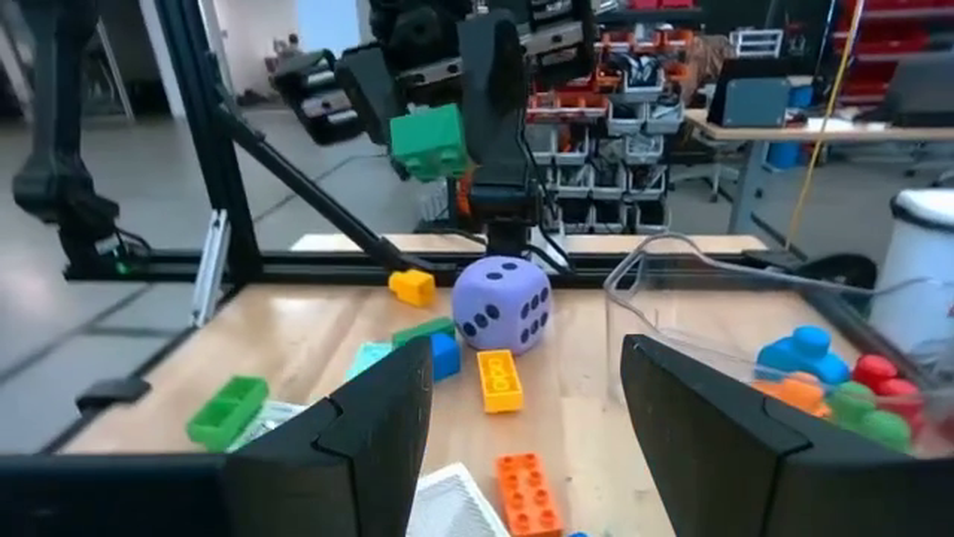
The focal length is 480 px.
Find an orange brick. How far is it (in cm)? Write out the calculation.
Position in the image: (531, 516)
Endpoints: (501, 501), (551, 492)
Apparent size = √((551 - 501)² + (501 - 492)²) = 51 px
True size ≈ 3.4 cm
Depth = focal length · true size / apparent size = 480 · 3.4 / 51 = 32.0 cm
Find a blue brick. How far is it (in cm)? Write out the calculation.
Position in the image: (444, 348)
Endpoints: (445, 334), (447, 376)
Apparent size = √((447 - 445)² + (376 - 334)²) = 42 px
True size ≈ 4.0 cm
Depth = focal length · true size / apparent size = 480 · 4.0 / 42 = 45.7 cm
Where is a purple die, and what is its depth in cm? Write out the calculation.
Position in the image: (501, 299)
Endpoints: (451, 298), (550, 310)
Apparent size = √((550 - 451)² + (310 - 298)²) = 100 px
True size ≈ 10.6 cm
Depth = focal length · true size / apparent size = 480 · 10.6 / 100 = 50.9 cm
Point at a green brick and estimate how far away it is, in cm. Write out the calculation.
Position in the image: (428, 148)
Endpoints: (391, 151), (463, 138)
Apparent size = √((463 - 391)² + (151 - 138)²) = 73 px
True size ≈ 3.5 cm
Depth = focal length · true size / apparent size = 480 · 3.5 / 73 = 23.0 cm
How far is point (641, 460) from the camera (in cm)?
36.9
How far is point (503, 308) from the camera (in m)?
0.467
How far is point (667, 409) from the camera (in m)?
0.083
